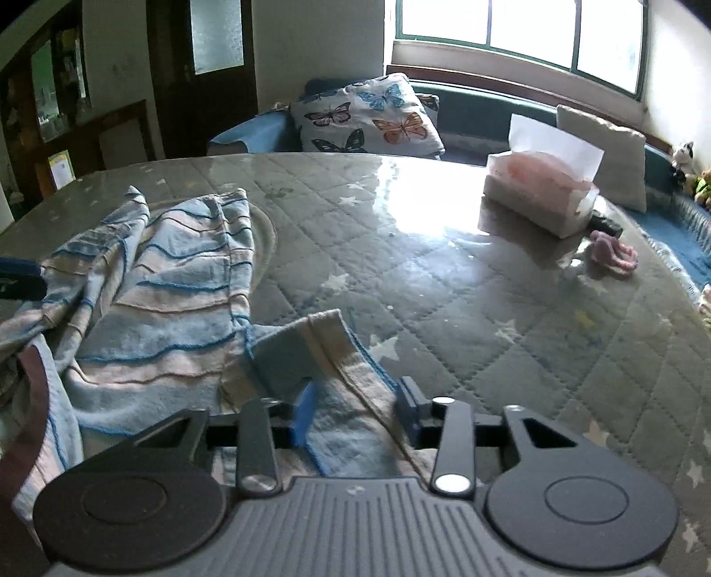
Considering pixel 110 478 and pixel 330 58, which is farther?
pixel 330 58

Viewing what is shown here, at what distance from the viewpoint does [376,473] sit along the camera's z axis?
0.459ft

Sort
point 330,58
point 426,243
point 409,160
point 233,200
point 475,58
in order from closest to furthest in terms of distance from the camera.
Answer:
1. point 426,243
2. point 233,200
3. point 409,160
4. point 330,58
5. point 475,58

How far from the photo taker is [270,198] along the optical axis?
1.179 ft

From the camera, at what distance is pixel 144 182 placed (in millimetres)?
454

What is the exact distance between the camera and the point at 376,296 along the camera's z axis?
23.3 centimetres

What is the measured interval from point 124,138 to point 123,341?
108.83 inches

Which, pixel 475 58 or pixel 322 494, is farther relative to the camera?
pixel 475 58

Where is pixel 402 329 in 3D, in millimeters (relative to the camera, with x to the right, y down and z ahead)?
(30, 14, 210)

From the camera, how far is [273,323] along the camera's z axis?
0.213 m

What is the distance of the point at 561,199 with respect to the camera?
281 millimetres

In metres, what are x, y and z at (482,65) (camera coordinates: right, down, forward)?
(0.894, -1.695, 1.727)

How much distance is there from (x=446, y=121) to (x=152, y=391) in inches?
69.01

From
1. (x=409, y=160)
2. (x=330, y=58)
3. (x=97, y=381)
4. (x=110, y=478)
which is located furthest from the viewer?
(x=330, y=58)

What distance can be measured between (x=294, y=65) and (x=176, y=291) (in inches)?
74.77

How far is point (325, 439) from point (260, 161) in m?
0.454

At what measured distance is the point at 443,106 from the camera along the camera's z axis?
4.675 ft

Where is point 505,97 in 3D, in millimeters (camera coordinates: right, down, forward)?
(793, -1108, 1353)

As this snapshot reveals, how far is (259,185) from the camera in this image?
39.4cm

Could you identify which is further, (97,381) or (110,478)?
(97,381)

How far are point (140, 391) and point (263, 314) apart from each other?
0.099 metres

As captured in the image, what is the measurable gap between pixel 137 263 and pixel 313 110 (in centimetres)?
138.9

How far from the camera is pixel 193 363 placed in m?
0.181
